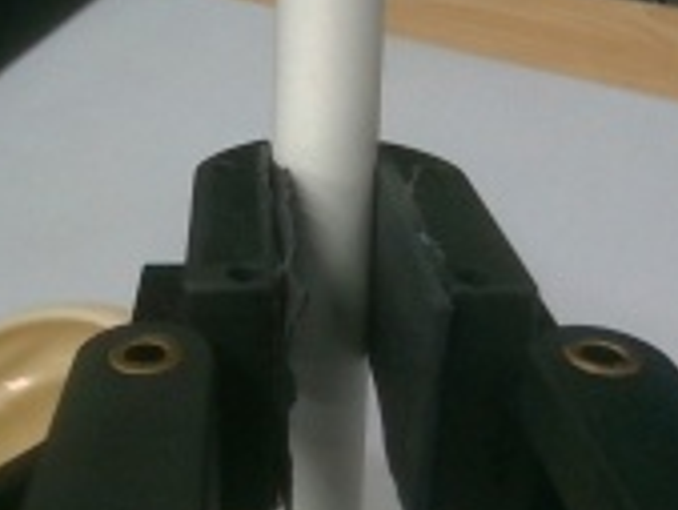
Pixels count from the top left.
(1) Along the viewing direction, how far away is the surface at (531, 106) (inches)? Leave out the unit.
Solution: 16
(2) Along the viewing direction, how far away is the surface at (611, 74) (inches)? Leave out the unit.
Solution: 18
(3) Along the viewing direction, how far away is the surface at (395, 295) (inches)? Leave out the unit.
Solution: 3
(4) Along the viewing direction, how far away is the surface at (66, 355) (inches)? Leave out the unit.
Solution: 10
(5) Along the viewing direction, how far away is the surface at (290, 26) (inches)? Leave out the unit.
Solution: 3
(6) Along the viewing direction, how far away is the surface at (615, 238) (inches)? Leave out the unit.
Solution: 14
